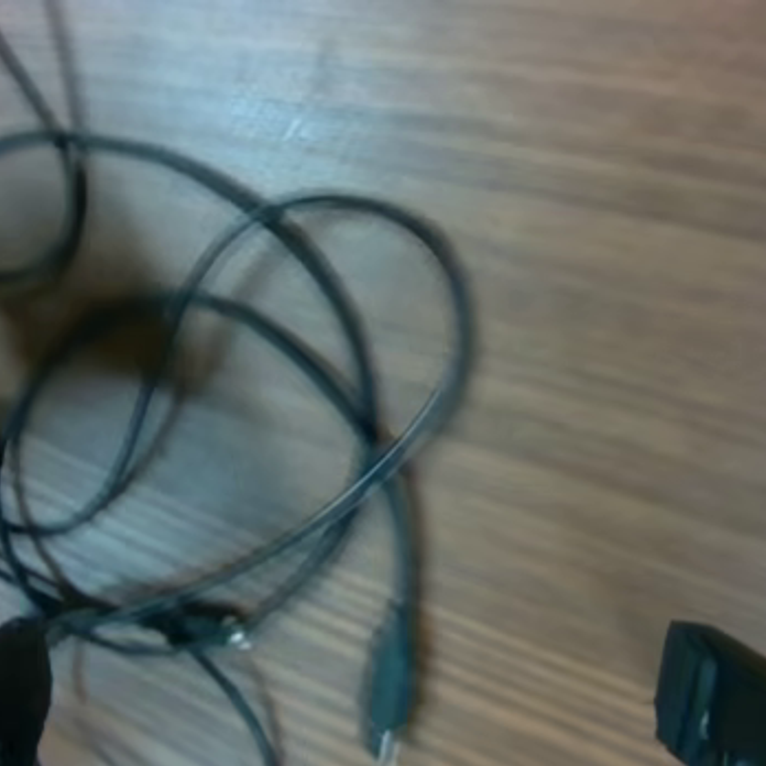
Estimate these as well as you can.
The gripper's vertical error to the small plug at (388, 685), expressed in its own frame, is 9.4 cm down.
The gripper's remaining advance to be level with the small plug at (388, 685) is 8.3 cm.
